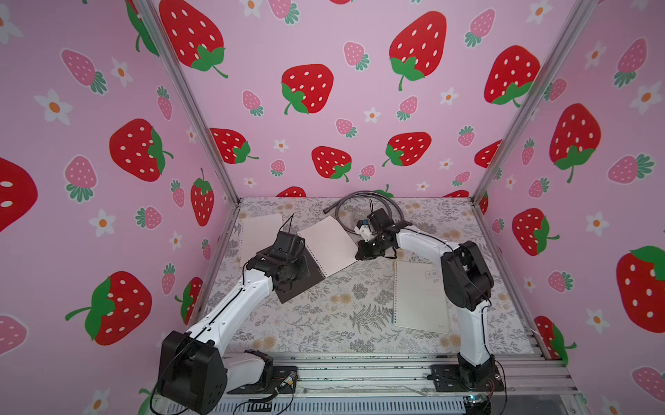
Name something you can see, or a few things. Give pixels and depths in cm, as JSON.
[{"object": "white spiral notebook", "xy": [413, 300], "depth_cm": 100.8}]
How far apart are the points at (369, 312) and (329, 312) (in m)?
0.140
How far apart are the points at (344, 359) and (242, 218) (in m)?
0.743
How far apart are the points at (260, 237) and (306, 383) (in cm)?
59.7
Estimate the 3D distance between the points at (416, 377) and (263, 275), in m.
0.575
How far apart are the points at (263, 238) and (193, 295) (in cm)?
32.9
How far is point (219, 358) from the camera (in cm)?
41.0
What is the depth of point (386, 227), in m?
0.808
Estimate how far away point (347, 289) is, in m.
0.946
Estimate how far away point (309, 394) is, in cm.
73.2
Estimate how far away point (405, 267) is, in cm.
99.6
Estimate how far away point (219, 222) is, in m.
1.201
